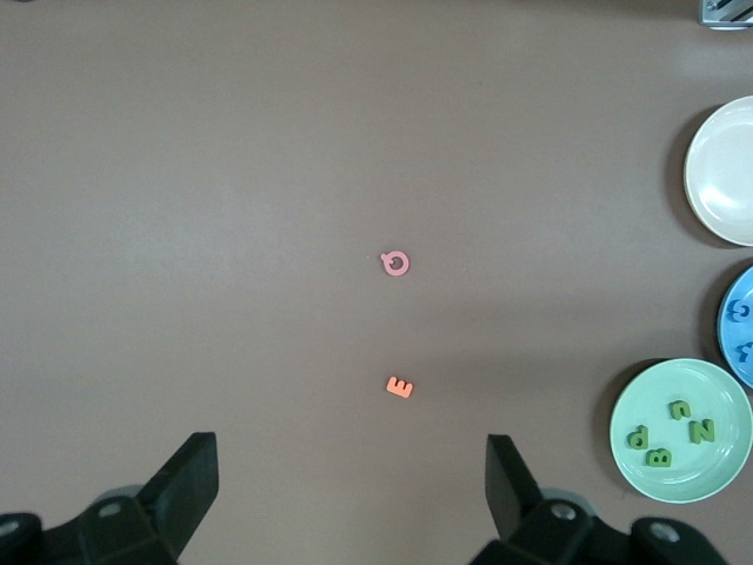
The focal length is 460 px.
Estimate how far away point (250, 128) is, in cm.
59.8
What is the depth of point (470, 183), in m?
0.612
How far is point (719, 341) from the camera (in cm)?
61.3
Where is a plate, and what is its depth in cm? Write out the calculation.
Pixel: (701, 467)
Opposite edges: (681, 359), (681, 503)
Size in pixels = 503 − 359 = 144 px
Physical size ≈ 20.0 cm
Depth = focal length × physical size / size in pixels = 460 × 20.0 / 144 = 63.9 cm
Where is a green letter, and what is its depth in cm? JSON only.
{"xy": [639, 438], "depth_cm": 62.6}
